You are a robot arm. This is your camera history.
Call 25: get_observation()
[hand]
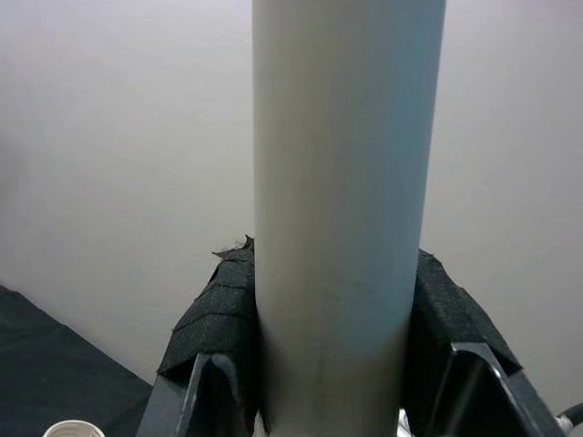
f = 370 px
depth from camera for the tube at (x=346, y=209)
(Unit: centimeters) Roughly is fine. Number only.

6

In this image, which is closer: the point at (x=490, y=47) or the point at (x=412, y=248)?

point at (x=412, y=248)

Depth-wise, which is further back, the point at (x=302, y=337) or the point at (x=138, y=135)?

point at (x=138, y=135)

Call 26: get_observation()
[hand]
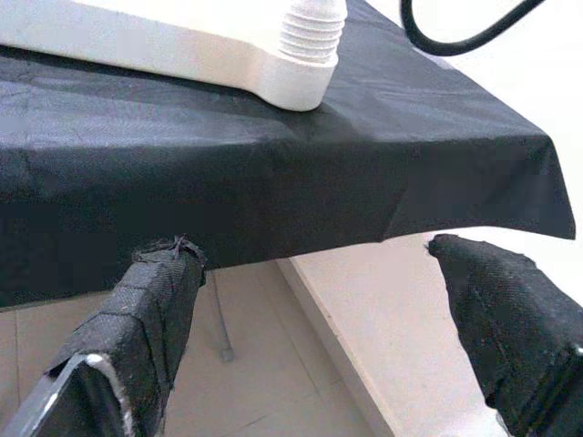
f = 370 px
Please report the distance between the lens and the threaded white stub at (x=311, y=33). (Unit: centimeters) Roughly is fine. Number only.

22

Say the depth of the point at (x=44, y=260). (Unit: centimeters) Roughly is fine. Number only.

19

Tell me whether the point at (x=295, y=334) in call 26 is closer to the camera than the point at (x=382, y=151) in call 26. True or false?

False.

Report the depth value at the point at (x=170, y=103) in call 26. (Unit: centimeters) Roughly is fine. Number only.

23

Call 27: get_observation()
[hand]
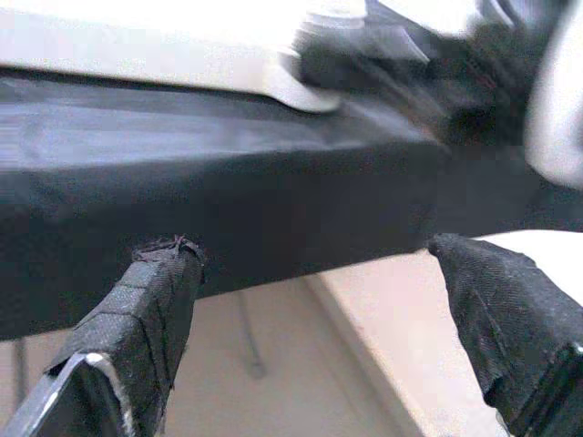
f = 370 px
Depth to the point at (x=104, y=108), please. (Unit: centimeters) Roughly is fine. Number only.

21

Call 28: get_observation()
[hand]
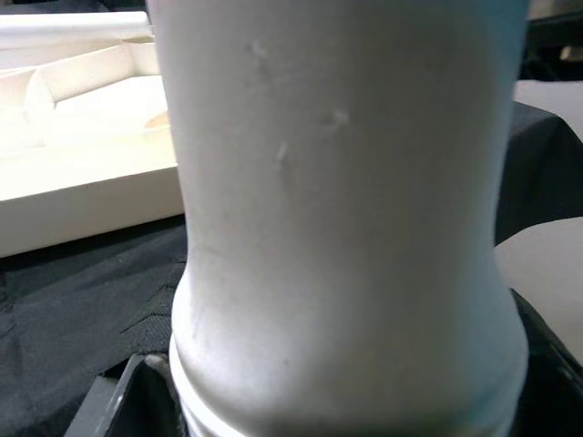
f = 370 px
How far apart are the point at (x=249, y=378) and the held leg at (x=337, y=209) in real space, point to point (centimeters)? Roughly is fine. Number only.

3

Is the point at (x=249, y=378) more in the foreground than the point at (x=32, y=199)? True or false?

True.

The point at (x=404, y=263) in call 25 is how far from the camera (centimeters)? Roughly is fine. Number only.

6

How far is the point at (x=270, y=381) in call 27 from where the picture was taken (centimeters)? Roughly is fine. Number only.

81

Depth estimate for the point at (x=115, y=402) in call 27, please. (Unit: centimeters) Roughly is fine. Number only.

6

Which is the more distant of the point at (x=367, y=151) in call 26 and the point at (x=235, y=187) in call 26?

point at (x=367, y=151) in call 26

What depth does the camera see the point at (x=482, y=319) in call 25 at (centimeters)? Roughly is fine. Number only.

6

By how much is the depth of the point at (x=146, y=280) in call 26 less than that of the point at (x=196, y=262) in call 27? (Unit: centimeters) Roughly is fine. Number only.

2

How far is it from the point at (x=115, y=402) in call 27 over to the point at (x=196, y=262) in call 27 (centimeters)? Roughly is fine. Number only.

4

